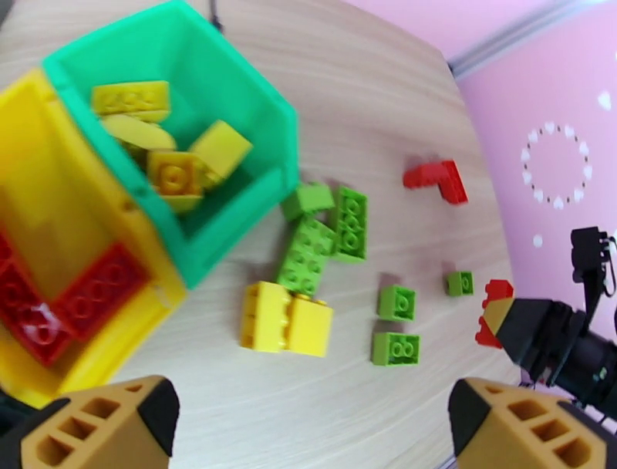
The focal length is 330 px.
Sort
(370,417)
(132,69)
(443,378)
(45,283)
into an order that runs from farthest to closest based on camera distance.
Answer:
(443,378) > (370,417) > (132,69) > (45,283)

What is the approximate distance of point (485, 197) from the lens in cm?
49.7

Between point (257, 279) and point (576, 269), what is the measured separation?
275mm

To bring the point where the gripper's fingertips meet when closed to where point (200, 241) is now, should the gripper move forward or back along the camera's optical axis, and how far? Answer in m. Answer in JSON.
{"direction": "forward", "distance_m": 0.099}

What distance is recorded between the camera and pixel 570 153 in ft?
1.462

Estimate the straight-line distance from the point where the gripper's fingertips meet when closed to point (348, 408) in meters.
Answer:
0.209

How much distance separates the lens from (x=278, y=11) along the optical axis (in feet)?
1.101

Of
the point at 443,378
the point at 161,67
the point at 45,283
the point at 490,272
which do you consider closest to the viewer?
the point at 45,283

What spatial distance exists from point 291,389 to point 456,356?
0.239m

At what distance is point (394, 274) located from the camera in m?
0.333

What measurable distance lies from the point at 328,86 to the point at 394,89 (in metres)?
0.130

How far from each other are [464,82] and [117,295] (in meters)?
0.760

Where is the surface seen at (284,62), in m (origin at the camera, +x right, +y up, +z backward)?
(-0.030, 0.196, -0.318)

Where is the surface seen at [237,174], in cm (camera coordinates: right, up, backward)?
(-6.0, 5.3, -25.8)

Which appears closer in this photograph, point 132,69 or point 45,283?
point 45,283

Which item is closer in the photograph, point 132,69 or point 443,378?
point 132,69

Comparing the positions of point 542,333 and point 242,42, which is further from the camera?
point 242,42

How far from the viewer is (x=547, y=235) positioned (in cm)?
51.1

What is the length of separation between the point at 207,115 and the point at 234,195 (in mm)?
72

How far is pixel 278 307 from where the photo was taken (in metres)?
0.223

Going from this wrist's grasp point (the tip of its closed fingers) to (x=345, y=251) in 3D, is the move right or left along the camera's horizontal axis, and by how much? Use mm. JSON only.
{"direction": "right", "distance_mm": 28}

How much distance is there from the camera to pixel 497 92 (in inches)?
21.84

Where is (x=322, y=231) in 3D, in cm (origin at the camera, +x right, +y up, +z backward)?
(0.9, 0.7, -26.9)

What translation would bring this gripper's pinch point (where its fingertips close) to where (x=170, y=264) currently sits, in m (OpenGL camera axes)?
(-0.080, 0.035, -0.078)

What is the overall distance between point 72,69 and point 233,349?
23.5 centimetres

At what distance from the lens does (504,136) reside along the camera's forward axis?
0.563m

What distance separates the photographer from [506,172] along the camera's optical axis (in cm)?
57.4
